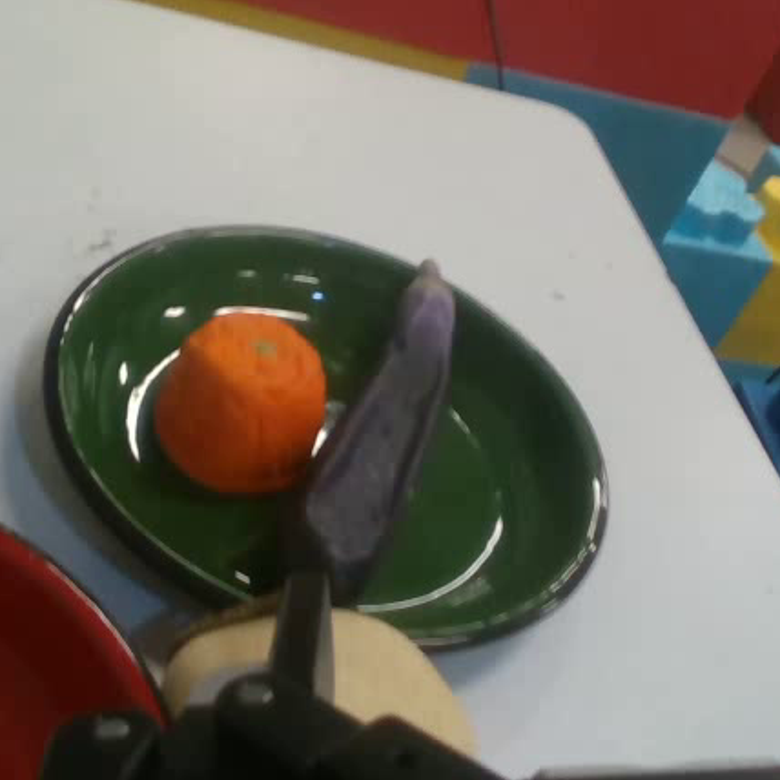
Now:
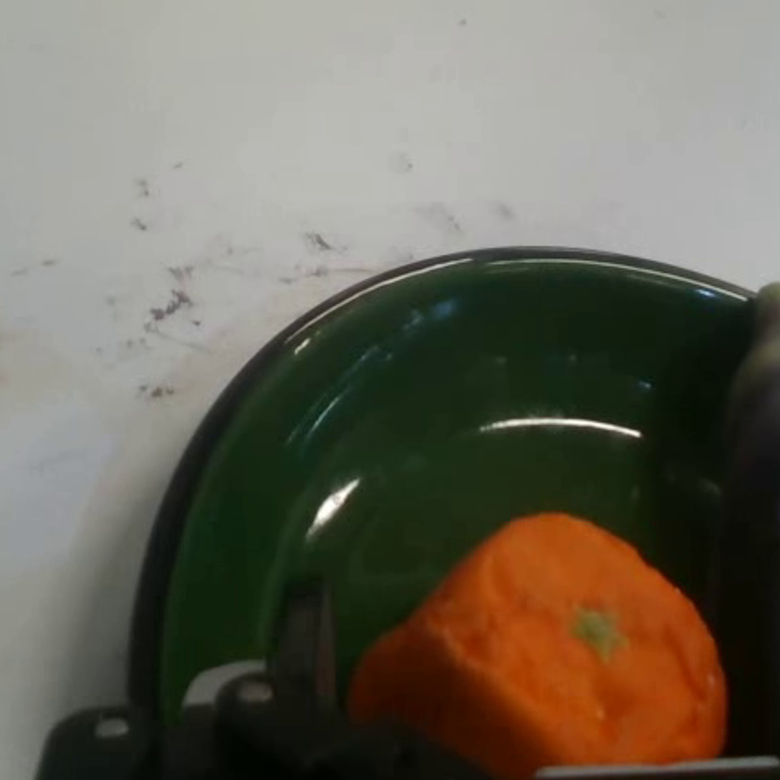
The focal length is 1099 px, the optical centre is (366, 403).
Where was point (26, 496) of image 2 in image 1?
[12, 309]
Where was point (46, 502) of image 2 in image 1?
[22, 313]
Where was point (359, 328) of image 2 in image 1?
[192, 249]
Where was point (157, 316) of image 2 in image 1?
[93, 249]
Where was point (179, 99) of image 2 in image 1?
[126, 157]
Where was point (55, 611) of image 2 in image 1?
[19, 354]
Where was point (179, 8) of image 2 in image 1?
[135, 114]
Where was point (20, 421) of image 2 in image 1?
[14, 280]
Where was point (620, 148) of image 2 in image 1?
[393, 214]
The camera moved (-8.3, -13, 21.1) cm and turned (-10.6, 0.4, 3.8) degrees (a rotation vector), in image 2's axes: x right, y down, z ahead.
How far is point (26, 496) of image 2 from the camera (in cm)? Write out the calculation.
Match in image 1: (12, 309)
Lens distortion: small
Without the rotation = (12, 309) rotated by (10.6, -0.4, -3.8) degrees = (-20, 123)
Parallax in y = 123 - 496 = -373 px
Pixels from centre = 123 - 403 = -280 px
Depth = (focal length * move down - pixels from centre * move ahead) / parallax = (1099 * (-13) - (-280) * 21.1) / (-373) = (-14287 - (-5908)) / (-373) = -8379 / (-373) = 22.5 cm
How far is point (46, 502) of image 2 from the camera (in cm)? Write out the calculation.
Match in image 1: (22, 313)
Lens distortion: small
Without the rotation = (22, 313) rotated by (10.6, -0.4, -3.8) degrees = (-10, 127)
Parallax in y = 127 - 502 = -375 px
Pixels from centre = 127 - 403 = -276 px
Depth = (focal length * move down - pixels from centre * move ahead) / parallax = (1099 * (-13) - (-276) * 21.1) / (-375) = (-14287 - (-5823.6)) / (-375) = -8463.4 / (-375) = 22.6 cm
